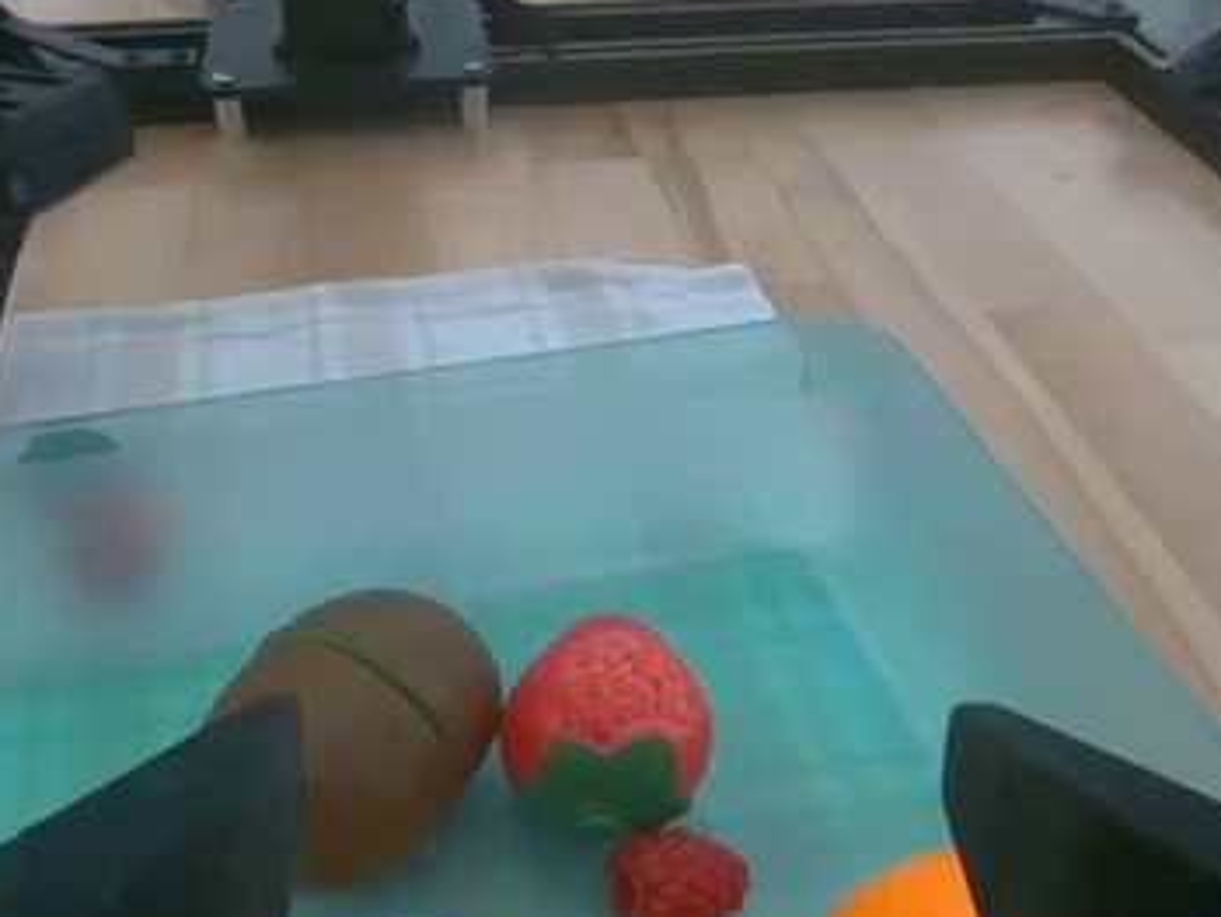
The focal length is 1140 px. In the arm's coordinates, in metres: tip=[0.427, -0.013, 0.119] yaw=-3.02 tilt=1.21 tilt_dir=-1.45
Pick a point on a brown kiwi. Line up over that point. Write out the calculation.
Brown kiwi: pixel (364, 730)
Spot straight below the gripper: below the image
Error right in the image ≈ -0.039 m
Error up in the image ≈ 0.072 m
Image right, in the arm's axes = (cos(yaw), sin(yaw)) = (cos(-3.02), sin(-3.02)) = (-0.993, -0.121)
Image up, in the arm's axes = (-sin(yaw), cos(yaw)) = (0.121, -0.993)
Move = error right × image right + error up × image up = -0.039 × (-0.993, -0.121) + 0.072 × (0.121, -0.993) = (0.047, -0.067) m
Target = tip + move = (0.427, -0.013) + (0.047, -0.067) = (0.474, -0.080) m
Distance to move = √(0.047² + (-0.067)²) = 0.082 m
Lined up before moving (within 0.02 m)? 0.082 ≥ 0.02, so no
